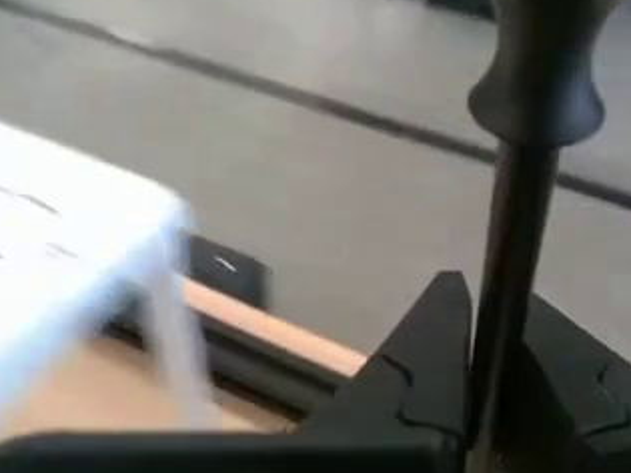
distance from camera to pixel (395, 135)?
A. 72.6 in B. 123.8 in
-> A.
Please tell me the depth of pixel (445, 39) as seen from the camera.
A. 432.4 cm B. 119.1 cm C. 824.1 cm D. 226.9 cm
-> D.
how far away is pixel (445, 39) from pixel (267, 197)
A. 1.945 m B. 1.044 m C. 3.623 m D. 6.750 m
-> B.
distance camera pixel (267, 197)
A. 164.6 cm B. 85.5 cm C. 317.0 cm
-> A.
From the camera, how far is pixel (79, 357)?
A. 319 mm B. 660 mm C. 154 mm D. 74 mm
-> A.
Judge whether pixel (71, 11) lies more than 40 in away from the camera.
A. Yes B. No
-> A.
